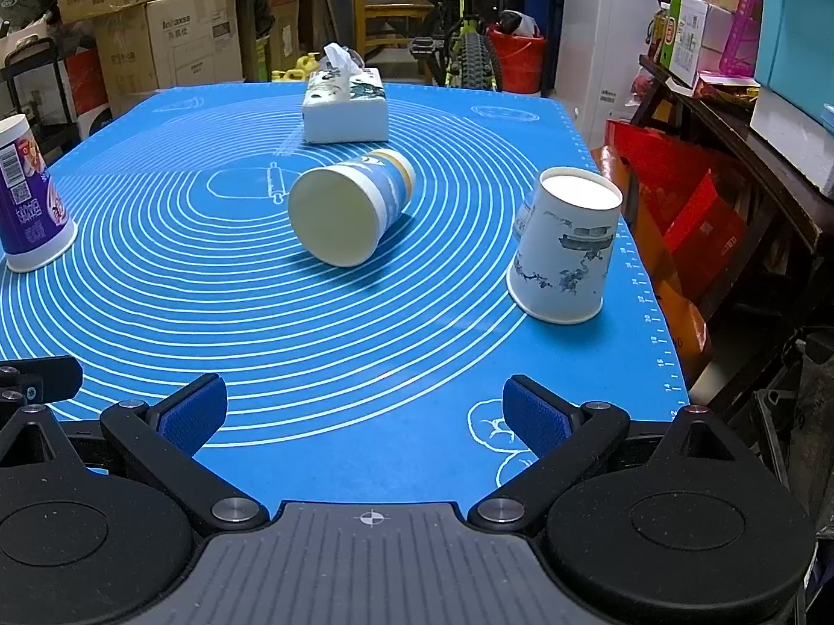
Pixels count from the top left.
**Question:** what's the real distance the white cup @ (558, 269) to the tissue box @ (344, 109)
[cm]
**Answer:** 29.9 cm

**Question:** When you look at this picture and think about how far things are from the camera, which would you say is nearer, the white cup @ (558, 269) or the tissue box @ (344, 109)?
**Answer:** the white cup

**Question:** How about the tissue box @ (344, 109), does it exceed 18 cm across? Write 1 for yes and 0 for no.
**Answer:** 0

